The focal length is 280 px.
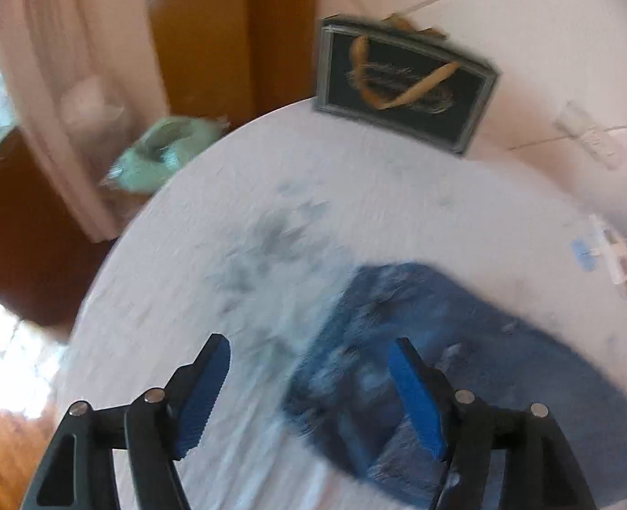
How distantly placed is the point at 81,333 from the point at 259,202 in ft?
0.771

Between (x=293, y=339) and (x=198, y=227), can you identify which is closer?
(x=293, y=339)

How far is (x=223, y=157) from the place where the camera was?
12.46 inches

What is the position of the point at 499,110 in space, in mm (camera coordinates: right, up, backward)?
(423, 330, -471)

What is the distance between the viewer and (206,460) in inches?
6.33

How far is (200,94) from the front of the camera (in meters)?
0.644

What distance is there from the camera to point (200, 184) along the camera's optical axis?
0.293 metres

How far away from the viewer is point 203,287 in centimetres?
23.6

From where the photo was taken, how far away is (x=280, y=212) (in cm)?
28.0

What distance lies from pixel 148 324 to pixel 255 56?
66.5 cm

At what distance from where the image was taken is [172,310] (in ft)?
0.731

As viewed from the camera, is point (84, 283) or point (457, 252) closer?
point (457, 252)

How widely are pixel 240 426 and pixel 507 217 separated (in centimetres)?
38.5

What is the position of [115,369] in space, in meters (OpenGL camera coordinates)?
(-0.176, -0.101, -0.189)

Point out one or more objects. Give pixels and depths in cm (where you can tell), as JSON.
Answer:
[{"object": "dark blue denim garment", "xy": [468, 369]}, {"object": "white cloth", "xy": [216, 255], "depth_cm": 25.2}]

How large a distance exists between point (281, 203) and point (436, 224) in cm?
17.0

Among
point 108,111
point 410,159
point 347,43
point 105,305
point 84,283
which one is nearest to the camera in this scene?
point 105,305

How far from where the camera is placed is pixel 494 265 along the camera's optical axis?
0.879 feet
